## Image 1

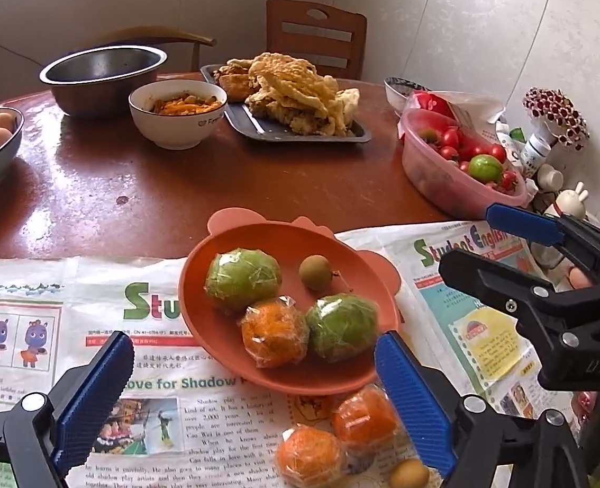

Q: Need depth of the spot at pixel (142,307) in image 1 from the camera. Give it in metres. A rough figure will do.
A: 0.21 metres
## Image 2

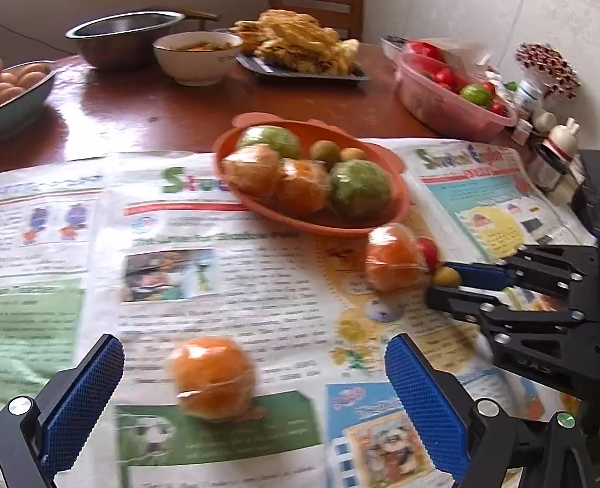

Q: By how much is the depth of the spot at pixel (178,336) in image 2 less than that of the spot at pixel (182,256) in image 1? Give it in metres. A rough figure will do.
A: 0.08 metres
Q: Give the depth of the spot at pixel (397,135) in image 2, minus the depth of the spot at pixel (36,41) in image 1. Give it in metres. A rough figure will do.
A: -0.25 metres
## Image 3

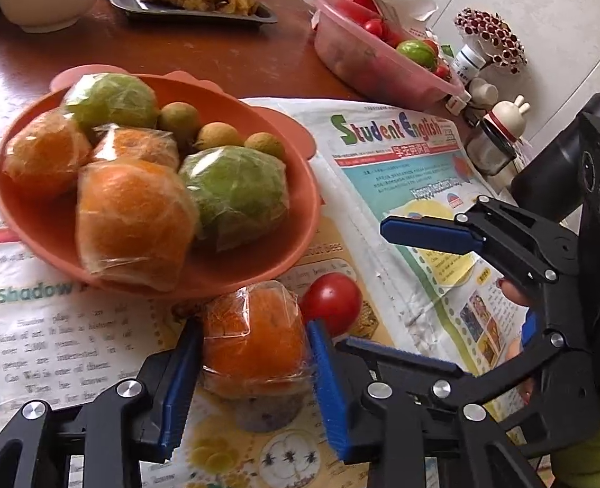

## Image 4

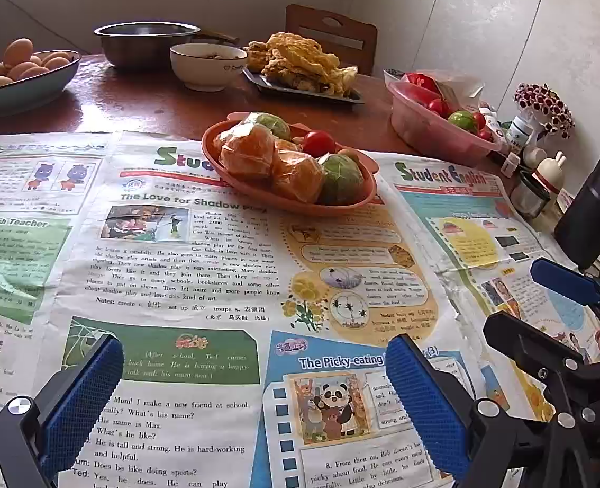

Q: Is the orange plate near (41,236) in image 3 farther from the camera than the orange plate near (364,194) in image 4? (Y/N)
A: N
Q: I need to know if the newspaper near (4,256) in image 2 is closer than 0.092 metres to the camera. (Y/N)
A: N
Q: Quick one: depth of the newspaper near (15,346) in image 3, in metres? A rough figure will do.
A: 0.08 metres
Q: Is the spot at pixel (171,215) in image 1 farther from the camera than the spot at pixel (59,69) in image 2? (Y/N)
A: N
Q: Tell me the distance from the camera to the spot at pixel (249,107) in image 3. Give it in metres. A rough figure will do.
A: 0.18 metres
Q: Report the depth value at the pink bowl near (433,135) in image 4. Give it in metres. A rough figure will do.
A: 0.42 metres
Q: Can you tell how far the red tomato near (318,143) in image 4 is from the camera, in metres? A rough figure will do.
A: 0.28 metres
